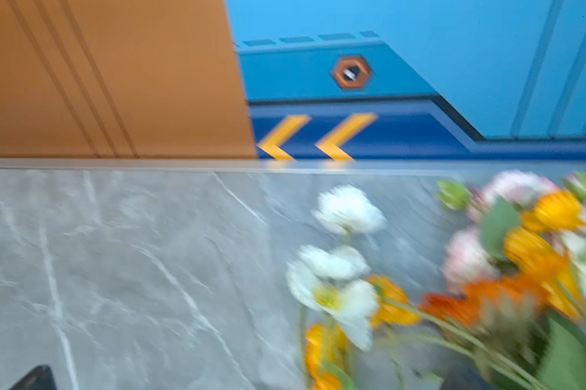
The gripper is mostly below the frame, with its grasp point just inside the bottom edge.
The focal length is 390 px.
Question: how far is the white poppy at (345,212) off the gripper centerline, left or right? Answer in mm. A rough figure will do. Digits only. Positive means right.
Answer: 96

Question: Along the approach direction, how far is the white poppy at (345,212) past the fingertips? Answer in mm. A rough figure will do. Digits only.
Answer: 252

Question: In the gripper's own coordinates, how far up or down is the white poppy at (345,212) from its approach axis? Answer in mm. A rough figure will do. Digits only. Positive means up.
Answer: -121

